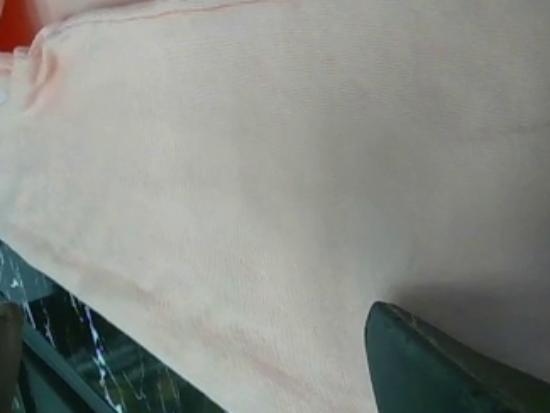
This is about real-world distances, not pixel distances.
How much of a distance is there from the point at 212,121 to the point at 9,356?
0.089m

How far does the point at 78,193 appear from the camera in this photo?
0.941 ft

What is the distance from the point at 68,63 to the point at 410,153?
163 millimetres

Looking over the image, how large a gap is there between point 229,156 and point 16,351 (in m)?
0.081

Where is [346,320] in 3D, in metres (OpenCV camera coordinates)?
(0.018, 0.029, 0.169)

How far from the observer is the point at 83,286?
0.992ft

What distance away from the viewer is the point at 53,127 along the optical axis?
11.39 inches

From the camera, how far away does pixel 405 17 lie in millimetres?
130

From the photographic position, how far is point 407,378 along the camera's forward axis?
125 millimetres

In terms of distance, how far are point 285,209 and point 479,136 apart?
0.062m

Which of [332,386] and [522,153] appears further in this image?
[332,386]

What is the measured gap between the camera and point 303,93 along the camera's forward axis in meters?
0.158

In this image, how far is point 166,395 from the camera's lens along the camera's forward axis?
28.4 centimetres

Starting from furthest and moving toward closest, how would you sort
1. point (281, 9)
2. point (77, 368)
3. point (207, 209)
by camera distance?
point (77, 368), point (207, 209), point (281, 9)

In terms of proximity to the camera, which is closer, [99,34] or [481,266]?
[481,266]

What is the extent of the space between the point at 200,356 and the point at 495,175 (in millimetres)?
143

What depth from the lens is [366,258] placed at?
15.7 cm

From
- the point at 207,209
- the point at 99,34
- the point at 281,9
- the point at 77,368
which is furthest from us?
the point at 77,368

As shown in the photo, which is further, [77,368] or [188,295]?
[77,368]

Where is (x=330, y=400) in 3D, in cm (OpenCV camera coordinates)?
(1.5, 5.4, 18.5)

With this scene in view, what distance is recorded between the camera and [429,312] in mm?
147

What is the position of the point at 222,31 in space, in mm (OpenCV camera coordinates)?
(-14, -46, 176)

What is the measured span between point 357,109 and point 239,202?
0.057m
